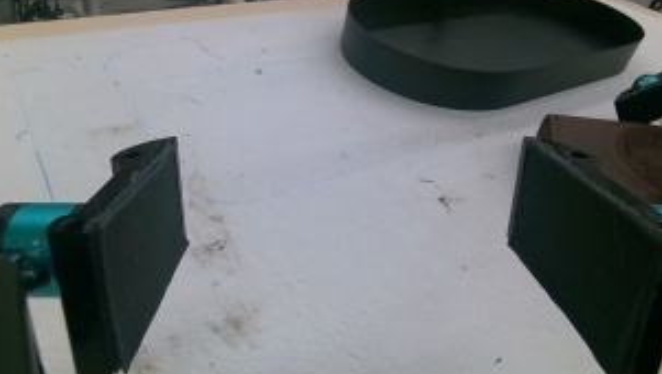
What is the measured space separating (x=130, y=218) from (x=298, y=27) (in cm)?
34.5

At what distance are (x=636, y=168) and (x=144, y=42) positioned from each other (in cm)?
31.5

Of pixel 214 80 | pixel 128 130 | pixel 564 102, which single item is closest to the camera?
pixel 128 130

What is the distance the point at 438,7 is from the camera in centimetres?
45.3

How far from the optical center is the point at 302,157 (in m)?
0.259

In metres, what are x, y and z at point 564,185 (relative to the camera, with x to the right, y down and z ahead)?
(0.043, 0.000, 0.091)

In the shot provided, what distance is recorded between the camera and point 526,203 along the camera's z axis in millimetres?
105

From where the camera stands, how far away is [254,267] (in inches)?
7.80

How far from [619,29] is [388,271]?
15.49 inches

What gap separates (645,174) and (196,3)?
206.0 cm

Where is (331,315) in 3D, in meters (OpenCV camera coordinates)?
(0.000, 0.049, 0.187)

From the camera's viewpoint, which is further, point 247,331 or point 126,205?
point 247,331

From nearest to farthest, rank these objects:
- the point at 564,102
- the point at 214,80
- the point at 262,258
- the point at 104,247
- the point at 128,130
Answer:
1. the point at 104,247
2. the point at 262,258
3. the point at 128,130
4. the point at 214,80
5. the point at 564,102

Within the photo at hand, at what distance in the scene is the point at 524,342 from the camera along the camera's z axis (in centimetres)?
19.3

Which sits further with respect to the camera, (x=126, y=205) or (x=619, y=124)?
(x=619, y=124)

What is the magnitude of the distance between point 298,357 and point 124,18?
12.01 inches

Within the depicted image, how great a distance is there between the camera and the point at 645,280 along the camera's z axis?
7.3cm

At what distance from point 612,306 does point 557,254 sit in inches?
0.62

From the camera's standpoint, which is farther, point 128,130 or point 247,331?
point 128,130

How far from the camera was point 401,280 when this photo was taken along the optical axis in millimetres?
206

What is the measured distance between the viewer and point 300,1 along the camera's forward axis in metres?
0.445

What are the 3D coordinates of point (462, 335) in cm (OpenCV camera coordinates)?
(5.1, 5.7, 19.1)

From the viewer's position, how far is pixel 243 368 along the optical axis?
165mm
